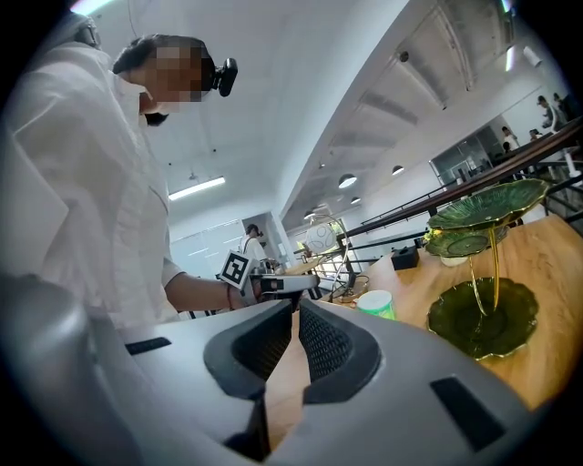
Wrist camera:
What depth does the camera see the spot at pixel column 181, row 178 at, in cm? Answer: Somewhere near 280 cm.
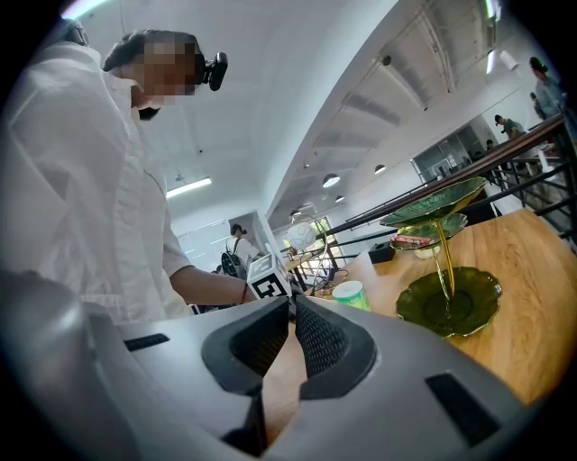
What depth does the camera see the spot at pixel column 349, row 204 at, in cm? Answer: Somewhere near 602 cm.
